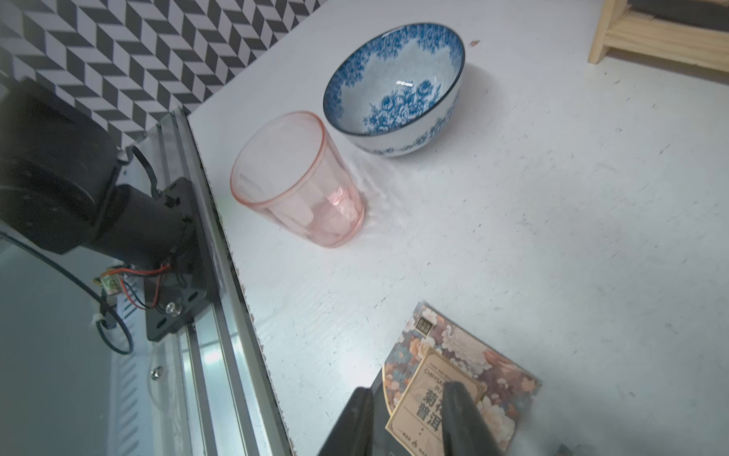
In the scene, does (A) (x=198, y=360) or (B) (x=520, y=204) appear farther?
(A) (x=198, y=360)

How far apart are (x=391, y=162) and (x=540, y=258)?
0.146 metres

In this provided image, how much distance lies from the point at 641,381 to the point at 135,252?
374 mm

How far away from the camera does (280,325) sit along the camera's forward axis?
21.7cm

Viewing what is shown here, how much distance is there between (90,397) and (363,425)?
324 mm

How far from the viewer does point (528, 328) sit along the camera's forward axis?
0.146 metres

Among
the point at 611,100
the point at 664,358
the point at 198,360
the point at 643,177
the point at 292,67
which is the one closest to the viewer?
the point at 664,358

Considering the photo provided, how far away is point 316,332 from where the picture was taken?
0.660ft

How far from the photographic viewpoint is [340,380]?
17.7 centimetres

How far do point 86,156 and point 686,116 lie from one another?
16.60 inches

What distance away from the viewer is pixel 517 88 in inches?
9.18

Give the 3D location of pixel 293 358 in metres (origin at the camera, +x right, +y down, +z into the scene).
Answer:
(-0.052, 0.090, 0.199)

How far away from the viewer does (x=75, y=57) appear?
1.405 feet

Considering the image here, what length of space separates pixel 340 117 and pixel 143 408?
28.4 cm

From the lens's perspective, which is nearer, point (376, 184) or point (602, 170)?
point (602, 170)

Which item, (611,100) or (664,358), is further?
(611,100)

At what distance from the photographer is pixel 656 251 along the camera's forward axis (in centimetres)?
13.7

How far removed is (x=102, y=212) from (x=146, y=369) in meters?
0.130

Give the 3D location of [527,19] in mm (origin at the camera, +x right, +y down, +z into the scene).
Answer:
(169, -202, 270)

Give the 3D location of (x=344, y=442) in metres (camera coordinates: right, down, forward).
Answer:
(-0.005, 0.048, 0.062)

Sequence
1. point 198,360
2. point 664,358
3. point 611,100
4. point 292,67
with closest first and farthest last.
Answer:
1. point 664,358
2. point 611,100
3. point 198,360
4. point 292,67

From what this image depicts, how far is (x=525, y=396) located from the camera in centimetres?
13.1

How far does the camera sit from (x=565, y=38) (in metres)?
0.238
